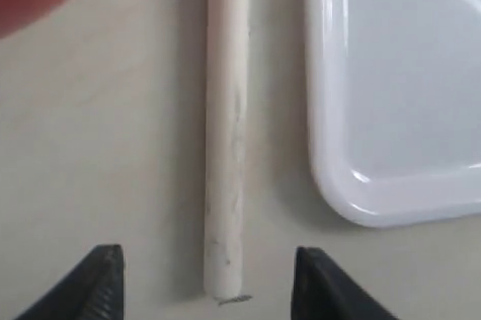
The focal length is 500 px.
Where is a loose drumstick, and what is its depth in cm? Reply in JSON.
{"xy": [227, 111], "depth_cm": 17.6}
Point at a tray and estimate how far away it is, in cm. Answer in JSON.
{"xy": [434, 62], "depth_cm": 18.7}
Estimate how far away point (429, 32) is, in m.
0.184
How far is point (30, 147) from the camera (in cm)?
17.1
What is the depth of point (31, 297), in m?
0.184
